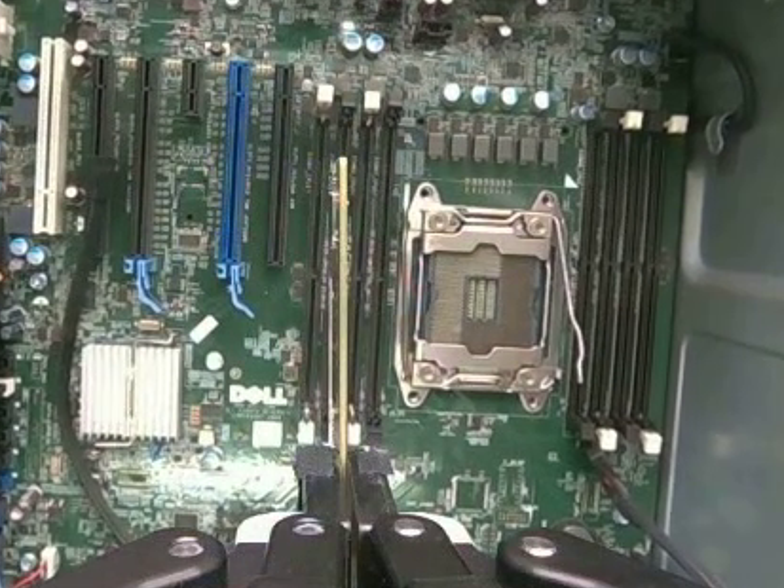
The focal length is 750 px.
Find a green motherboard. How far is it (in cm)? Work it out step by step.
Pixel: (460, 86)
Opposite edges: (11, 263), (675, 250)
Apparent size = sqrt((675 - 11)^2 + (263 - 250)^2) = 664 px
Real size ≈ 30.5 cm
Distance from the camera = focal length * real size / apparent size = 750 * 30.5 / 664 = 34.5 cm
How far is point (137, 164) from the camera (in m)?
0.338
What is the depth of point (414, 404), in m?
0.346
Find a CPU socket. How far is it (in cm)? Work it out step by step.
Pixel: (485, 285)
Opposite edges: (477, 390), (488, 210)
Apparent size = sqrt((488 - 477)^2 + (390 - 210)^2) = 180 px
Real size ≈ 8.3 cm
Distance from the camera = focal length * real size / apparent size = 750 * 8.3 / 180 = 34.6 cm
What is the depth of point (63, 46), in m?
0.326
